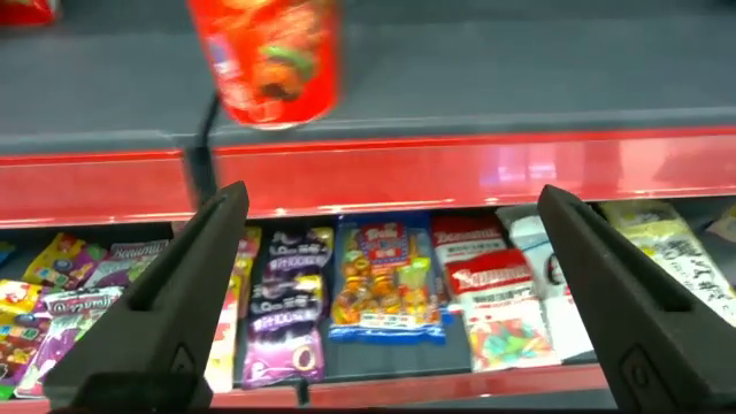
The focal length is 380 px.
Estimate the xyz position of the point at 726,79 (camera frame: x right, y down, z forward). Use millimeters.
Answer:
(218, -82, 225)

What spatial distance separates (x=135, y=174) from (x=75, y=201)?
39 millimetres

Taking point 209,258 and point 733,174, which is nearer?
point 209,258

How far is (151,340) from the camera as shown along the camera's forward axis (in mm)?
72

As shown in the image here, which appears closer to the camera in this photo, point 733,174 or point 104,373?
point 104,373

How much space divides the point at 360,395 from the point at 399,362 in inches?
2.68

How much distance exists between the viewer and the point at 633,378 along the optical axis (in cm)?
7.9

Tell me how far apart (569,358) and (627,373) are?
0.522 meters

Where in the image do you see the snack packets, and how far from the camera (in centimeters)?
(385,282), 56.1 centimeters

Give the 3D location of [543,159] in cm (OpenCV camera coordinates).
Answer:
(9.6, -3.0, 20.2)

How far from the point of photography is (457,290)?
55.6 centimetres

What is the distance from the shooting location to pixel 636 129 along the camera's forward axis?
200mm

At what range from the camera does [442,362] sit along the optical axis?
51.6 centimetres

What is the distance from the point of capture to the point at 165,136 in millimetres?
199

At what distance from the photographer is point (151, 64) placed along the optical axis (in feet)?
0.827

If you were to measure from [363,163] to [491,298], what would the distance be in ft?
1.364

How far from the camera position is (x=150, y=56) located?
26.0cm
